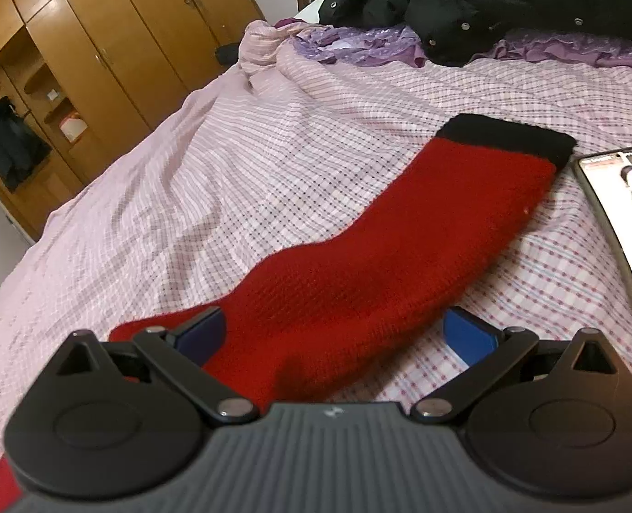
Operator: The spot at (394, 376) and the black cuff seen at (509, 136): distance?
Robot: About 17.8 centimetres.
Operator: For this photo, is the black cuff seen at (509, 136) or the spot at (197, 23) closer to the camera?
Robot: The black cuff seen at (509, 136).
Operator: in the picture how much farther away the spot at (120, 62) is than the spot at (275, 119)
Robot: About 154.8 centimetres.
